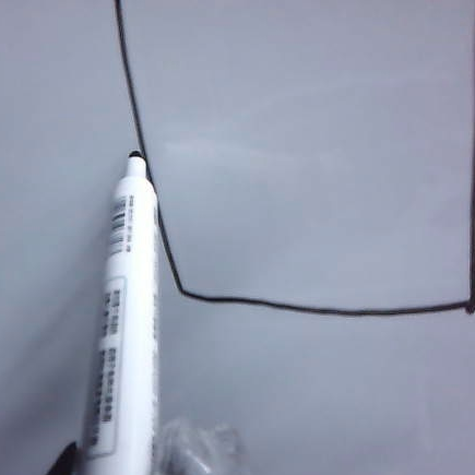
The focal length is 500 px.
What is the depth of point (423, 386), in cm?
17.4
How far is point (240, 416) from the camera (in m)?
0.200
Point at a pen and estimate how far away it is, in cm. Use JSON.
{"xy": [121, 329], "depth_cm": 10.7}
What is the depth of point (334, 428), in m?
0.190
